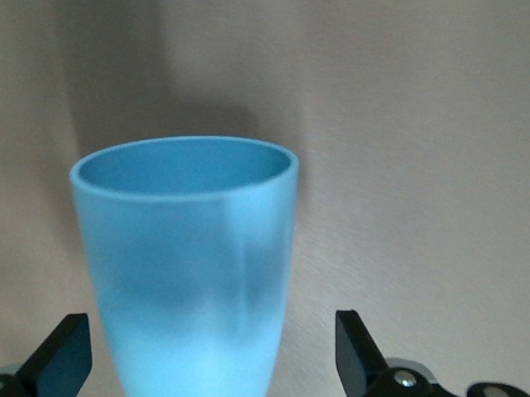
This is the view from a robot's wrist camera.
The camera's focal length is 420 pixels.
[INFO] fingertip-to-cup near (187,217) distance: 2.3 inches.
